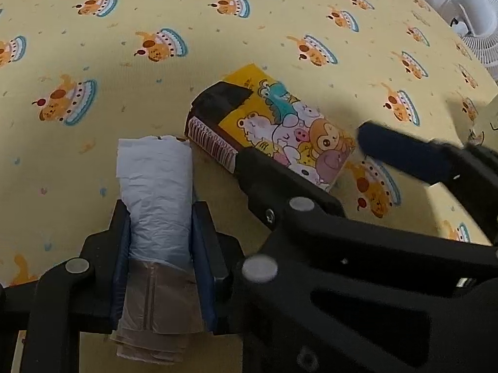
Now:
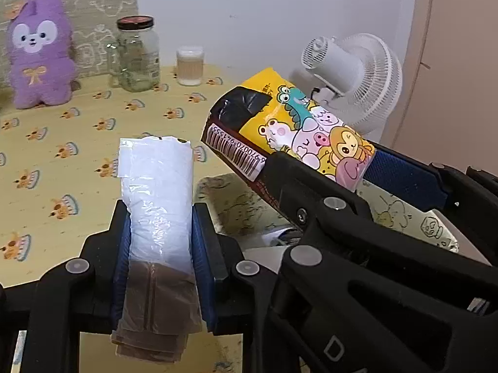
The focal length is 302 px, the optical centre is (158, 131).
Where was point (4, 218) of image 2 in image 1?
[215, 50]
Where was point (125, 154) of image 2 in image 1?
moved
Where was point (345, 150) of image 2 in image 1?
moved
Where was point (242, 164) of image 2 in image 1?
moved
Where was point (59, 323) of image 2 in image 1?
on the gripper
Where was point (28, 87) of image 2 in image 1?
out of view
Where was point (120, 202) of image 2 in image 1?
on the gripper
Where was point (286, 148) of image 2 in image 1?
moved
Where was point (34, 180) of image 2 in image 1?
[243, 8]
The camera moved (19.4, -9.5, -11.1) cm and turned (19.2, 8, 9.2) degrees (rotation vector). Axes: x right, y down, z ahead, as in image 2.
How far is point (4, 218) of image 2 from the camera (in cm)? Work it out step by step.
Same point in image 1: (215, 50)
Lens distortion: too large to triangulate
Depth ≈ 32.4 cm
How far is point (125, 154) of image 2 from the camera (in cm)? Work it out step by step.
Same point in image 1: it moved, so can't triangulate
Depth ≈ 11.9 cm
